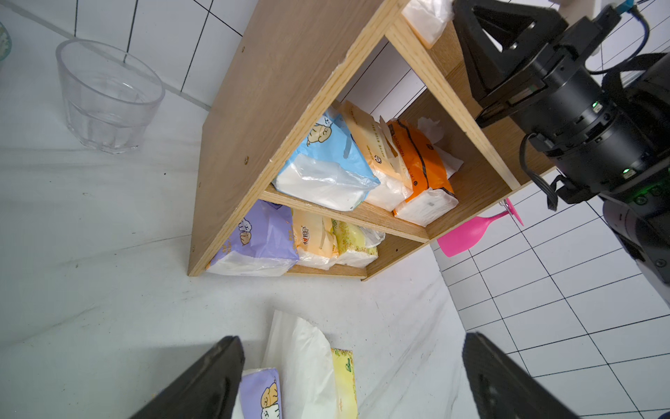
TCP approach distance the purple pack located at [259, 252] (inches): 7
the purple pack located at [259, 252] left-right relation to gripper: left
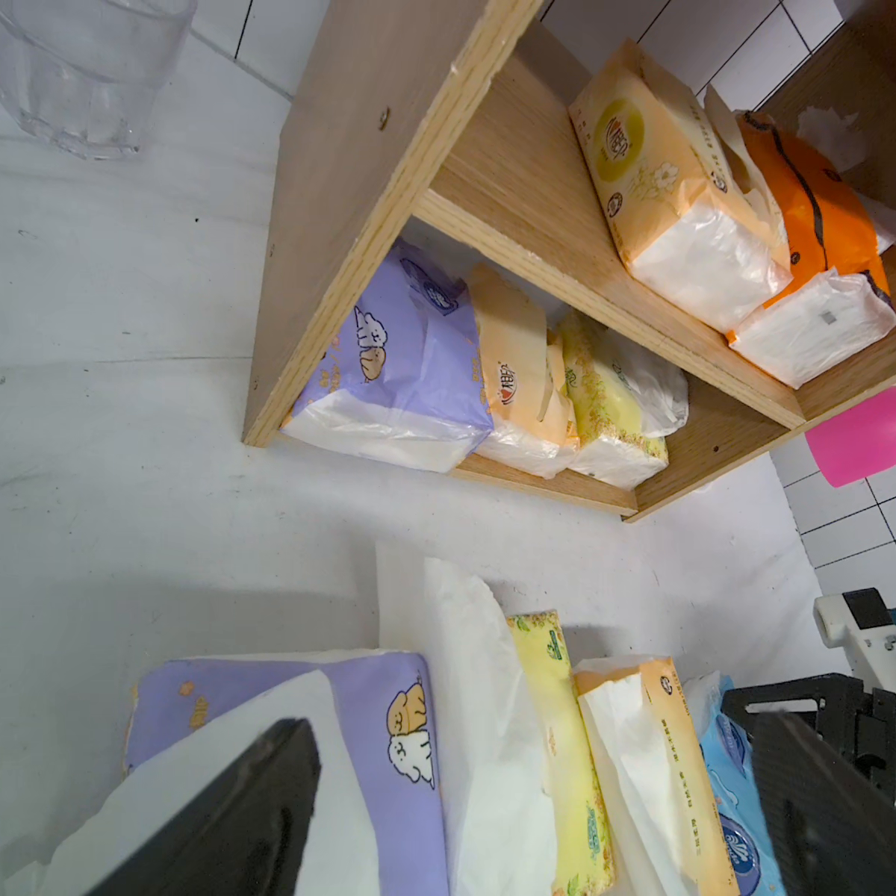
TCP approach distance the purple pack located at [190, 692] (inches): 2
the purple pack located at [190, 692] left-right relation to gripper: left
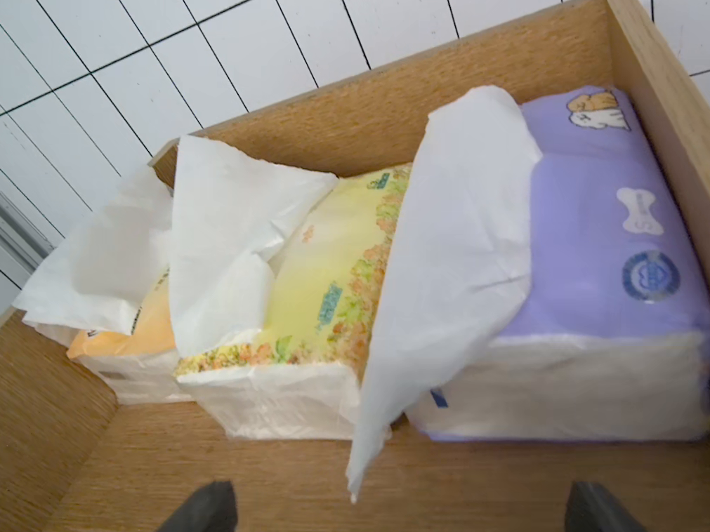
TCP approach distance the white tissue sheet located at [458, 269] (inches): 3
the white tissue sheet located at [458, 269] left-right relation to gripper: right
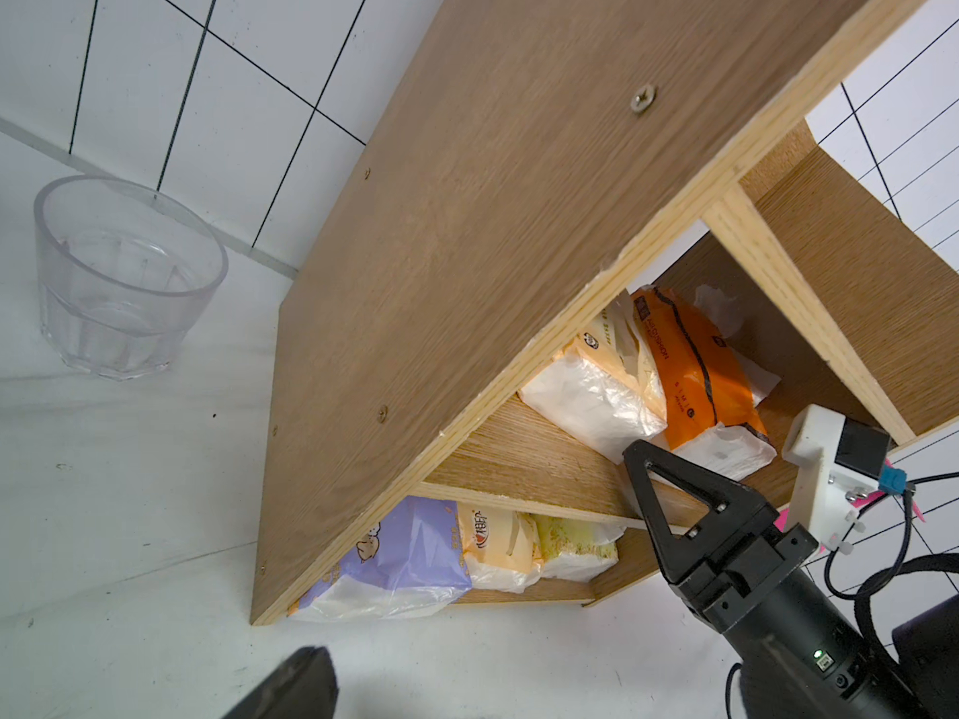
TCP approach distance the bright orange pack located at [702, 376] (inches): 10
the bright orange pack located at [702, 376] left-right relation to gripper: right
